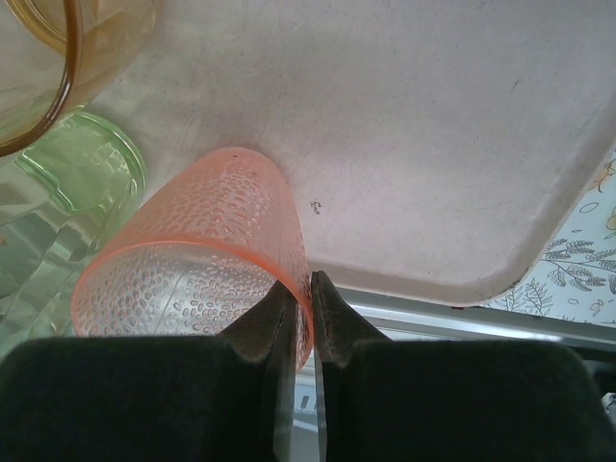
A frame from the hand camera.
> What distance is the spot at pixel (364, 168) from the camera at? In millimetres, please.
That's 195 mm.
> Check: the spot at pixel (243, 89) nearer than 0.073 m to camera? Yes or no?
no
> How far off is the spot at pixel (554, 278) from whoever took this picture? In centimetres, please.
23.7 cm from the camera.
